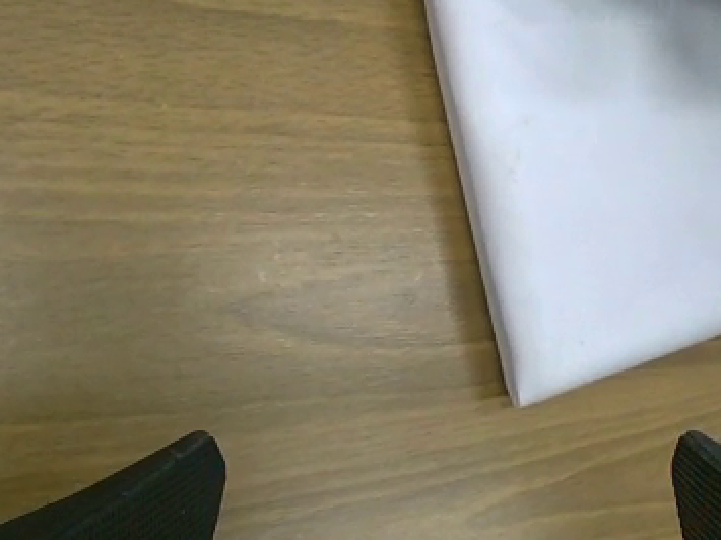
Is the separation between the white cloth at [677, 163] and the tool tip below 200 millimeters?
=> Yes
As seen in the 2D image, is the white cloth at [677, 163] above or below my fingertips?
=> Above
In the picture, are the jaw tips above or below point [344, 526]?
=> Above
